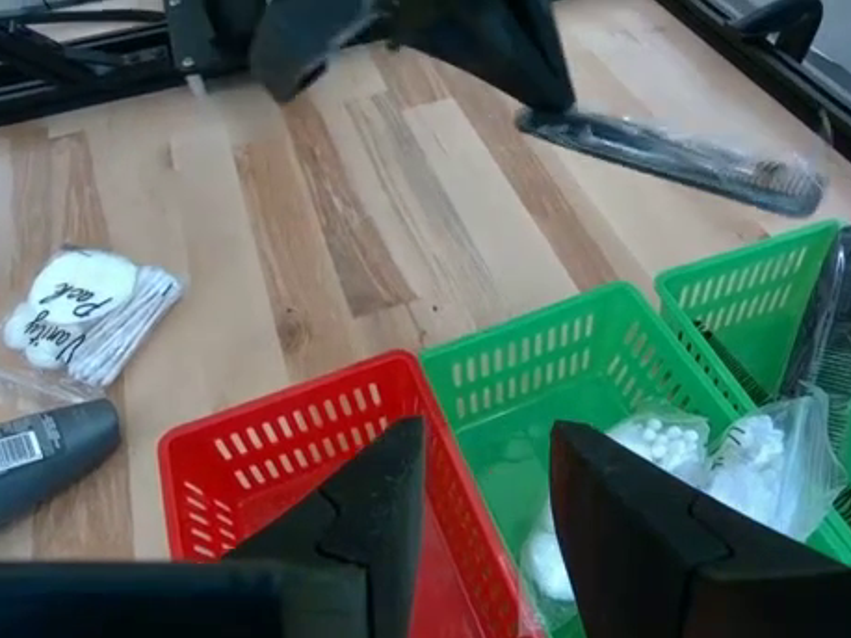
[request] How far are the pincers' tips from the white-filled packet @ (727, 465)?
A: 130 mm
B: 64 mm
C: 31 mm
[reply] A
